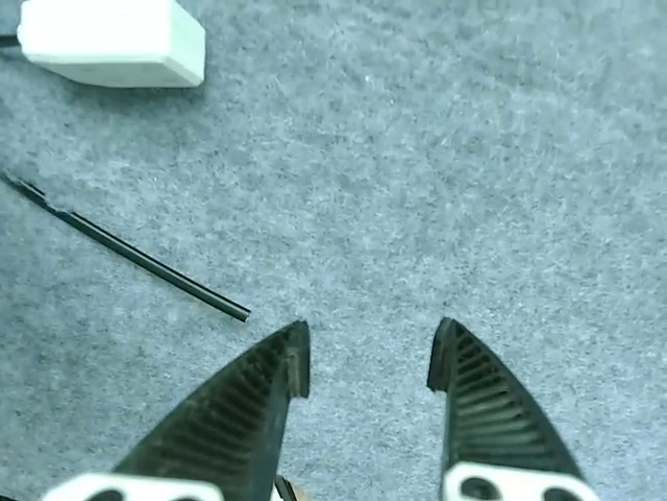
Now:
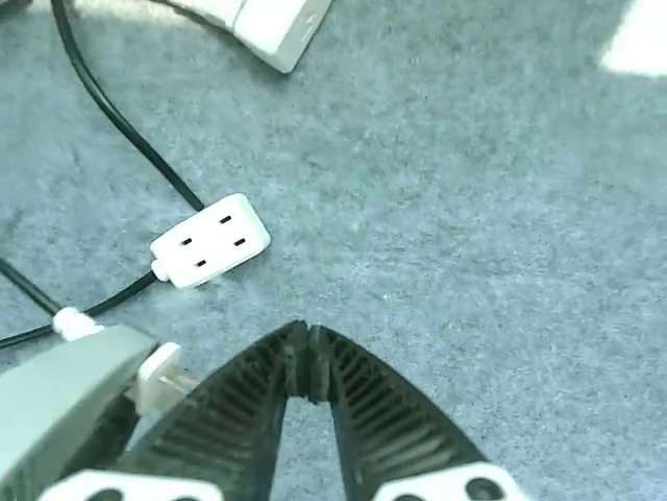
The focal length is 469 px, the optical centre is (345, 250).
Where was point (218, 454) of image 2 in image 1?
on the gripper
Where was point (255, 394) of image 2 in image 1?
on the gripper
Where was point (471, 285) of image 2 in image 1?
[487, 93]
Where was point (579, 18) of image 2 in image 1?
out of view
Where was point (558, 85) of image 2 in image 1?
out of view
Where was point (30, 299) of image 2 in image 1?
out of view
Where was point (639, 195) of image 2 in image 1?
out of view
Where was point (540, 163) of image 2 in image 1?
out of view
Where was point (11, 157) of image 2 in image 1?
out of view
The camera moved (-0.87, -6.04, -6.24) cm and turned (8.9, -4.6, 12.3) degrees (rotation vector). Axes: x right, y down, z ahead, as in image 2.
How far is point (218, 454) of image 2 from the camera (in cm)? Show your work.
Same point in image 1: it moves with the camera, so can't triangulate
Estimated depth ≈ 8.1 cm
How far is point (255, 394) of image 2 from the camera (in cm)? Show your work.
Same point in image 1: it moves with the camera, so can't triangulate
Estimated depth ≈ 9.6 cm
